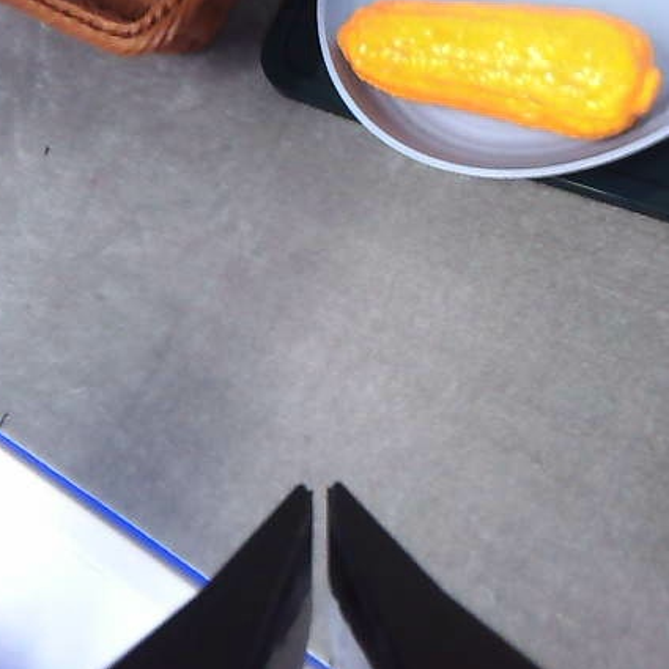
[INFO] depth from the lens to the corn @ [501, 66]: 28cm
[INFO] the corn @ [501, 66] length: 14cm
